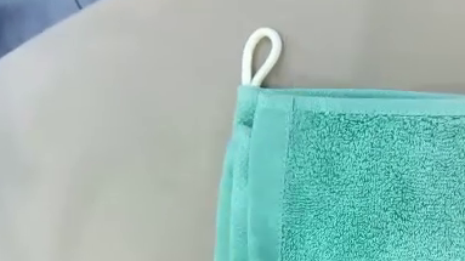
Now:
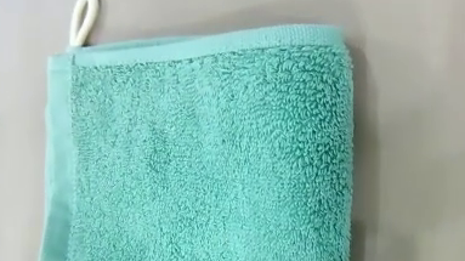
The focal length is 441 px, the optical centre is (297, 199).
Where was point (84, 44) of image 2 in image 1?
[262, 85]
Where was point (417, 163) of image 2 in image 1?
out of view
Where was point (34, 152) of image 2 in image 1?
[161, 207]
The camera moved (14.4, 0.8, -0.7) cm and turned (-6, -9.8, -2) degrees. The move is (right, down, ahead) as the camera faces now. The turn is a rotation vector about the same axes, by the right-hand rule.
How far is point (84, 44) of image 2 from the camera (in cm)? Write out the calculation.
Same point in image 1: (262, 85)
Lens distortion: too large to triangulate
Depth by eye ≈ 22.1 cm
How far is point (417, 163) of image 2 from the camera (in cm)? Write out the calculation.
Same point in image 1: out of view, so can't triangulate
Depth by eye ≈ 15.9 cm
